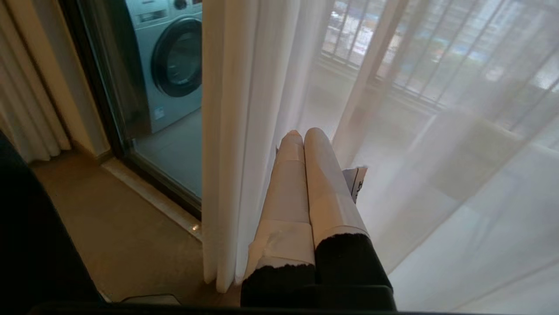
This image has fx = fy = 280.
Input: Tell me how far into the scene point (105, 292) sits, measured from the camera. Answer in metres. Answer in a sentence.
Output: Along the camera's viewing axis, point (105, 292) is 1.20 m out.
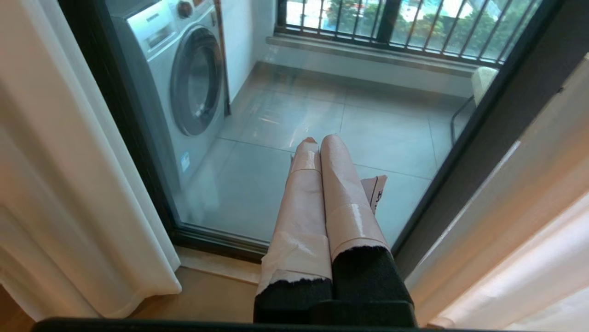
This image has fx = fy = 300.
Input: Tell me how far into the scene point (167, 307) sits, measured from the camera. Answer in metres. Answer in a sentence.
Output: Along the camera's viewing axis, point (167, 307) is 1.13 m out.
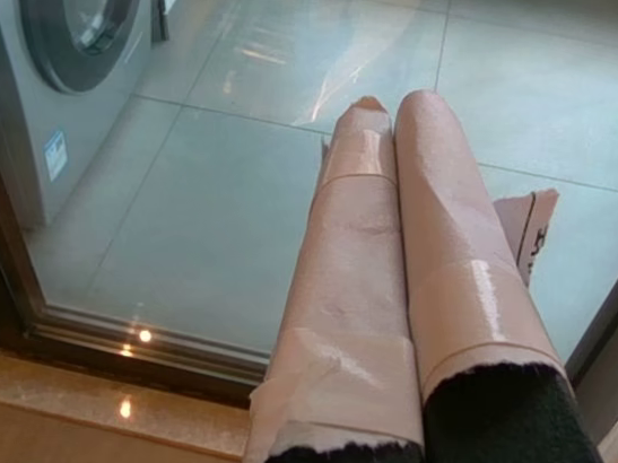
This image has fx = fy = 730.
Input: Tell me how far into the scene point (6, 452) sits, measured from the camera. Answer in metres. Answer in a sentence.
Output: Along the camera's viewing axis, point (6, 452) is 1.24 m out.
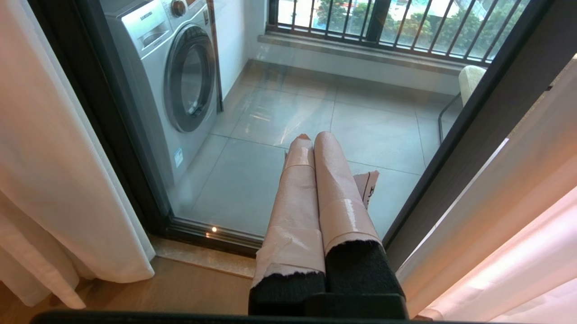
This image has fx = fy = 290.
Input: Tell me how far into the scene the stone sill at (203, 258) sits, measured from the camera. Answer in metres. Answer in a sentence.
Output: Along the camera's viewing axis, the stone sill at (203, 258) is 1.25 m out.
